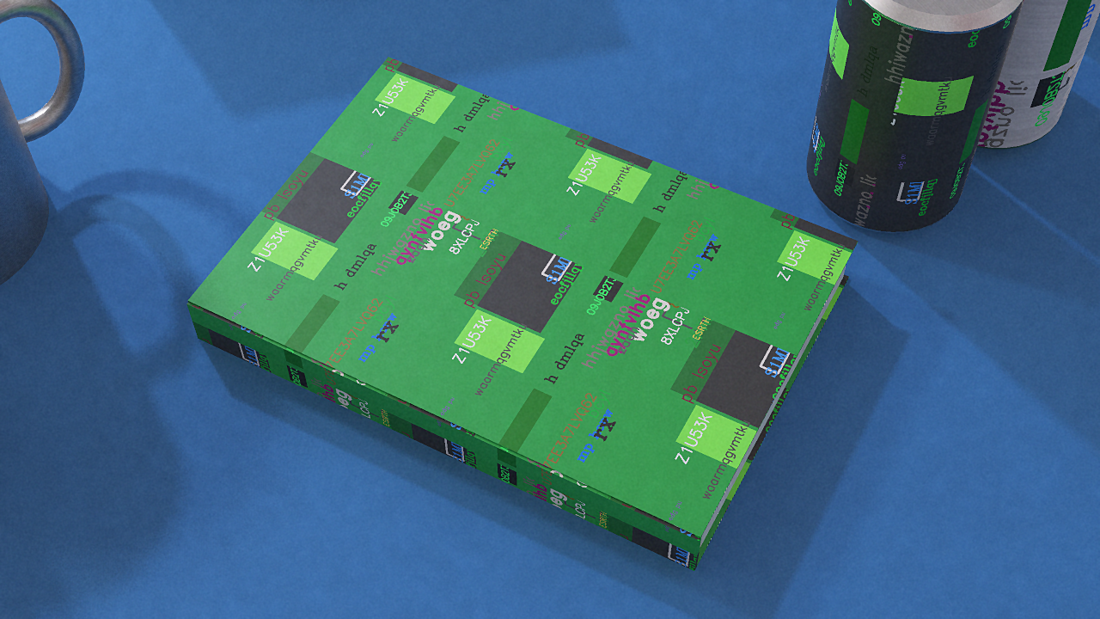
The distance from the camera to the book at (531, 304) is 23.7 inches.
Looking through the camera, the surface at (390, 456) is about 23.3 inches away.
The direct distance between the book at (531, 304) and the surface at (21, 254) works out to 8.4 inches.
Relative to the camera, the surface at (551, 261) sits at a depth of 24.2 inches.
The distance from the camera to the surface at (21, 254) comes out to 25.2 inches.
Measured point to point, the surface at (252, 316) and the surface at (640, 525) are 6.6 inches apart.
